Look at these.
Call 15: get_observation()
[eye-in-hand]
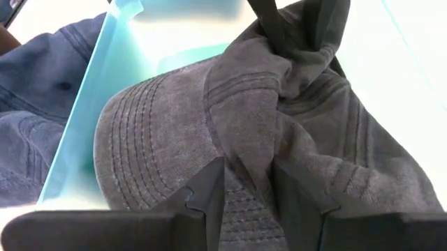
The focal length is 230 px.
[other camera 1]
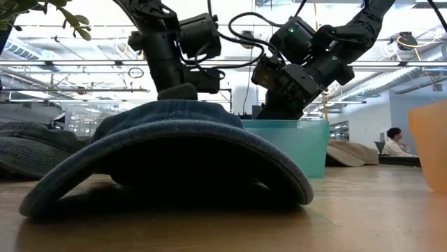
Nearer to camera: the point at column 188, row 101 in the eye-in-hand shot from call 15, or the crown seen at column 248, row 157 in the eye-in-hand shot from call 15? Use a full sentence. Of the point at column 188, row 101 in the eye-in-hand shot from call 15 and the crown seen at column 248, row 157 in the eye-in-hand shot from call 15, nearest the camera position is the crown seen at column 248, row 157 in the eye-in-hand shot from call 15.
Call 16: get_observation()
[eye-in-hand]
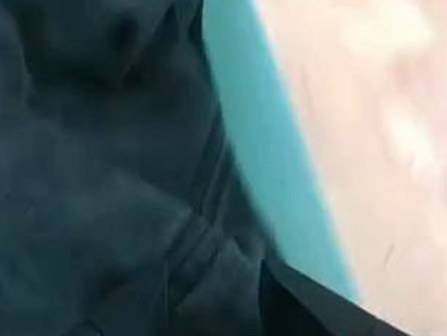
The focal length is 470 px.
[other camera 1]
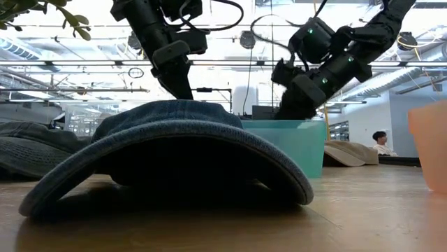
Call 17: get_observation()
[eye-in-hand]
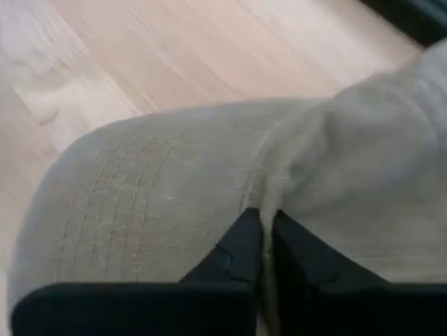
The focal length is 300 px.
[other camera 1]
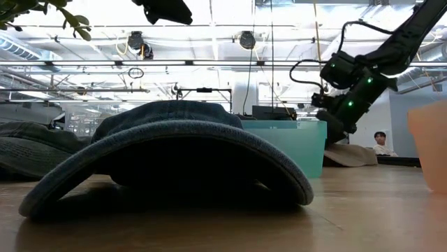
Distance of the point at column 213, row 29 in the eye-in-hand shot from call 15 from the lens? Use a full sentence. The point at column 213, row 29 in the eye-in-hand shot from call 15 has a depth from the camera of 22.2 cm.
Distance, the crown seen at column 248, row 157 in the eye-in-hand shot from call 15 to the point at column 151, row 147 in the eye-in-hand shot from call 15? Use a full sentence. Between the crown seen at column 248, row 157 in the eye-in-hand shot from call 15 and the point at column 151, row 147 in the eye-in-hand shot from call 15, the distance is 5.5 cm.
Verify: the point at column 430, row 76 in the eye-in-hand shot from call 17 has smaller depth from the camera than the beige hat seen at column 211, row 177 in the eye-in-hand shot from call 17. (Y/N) N
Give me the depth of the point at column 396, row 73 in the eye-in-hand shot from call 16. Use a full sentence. The camera is separated from the point at column 396, row 73 in the eye-in-hand shot from call 16 by 23.3 cm.
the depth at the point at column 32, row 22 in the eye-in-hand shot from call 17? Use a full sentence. The distance from the camera to the point at column 32, row 22 in the eye-in-hand shot from call 17 is 17.2 cm.
